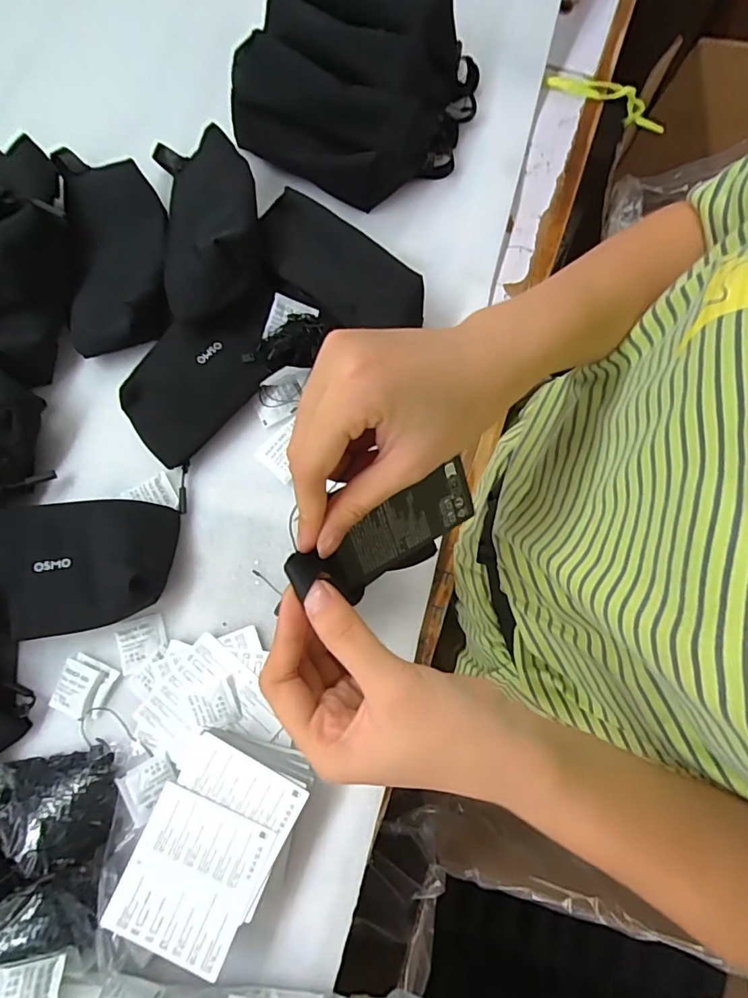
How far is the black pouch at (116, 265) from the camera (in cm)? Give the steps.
Edges: (69, 149), (90, 358)
True size ≈ 19.5 cm
Size in pixels = √((90 − 69)² + (358 − 149)²) = 210 px
Focal length ≈ 480 px
Depth = focal length × true size ÷ size in pixels = 480 × 19.5 ÷ 210 = 44.6 cm
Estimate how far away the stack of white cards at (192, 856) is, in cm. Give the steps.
Edges: (254, 756), (156, 955)
True size ≈ 16.8 cm
Size in pixels = √((254 − 156)² + (955 − 756)²) = 222 px
Depth = focal length × true size ÷ size in pixels = 480 × 16.8 ÷ 222 = 36.3 cm
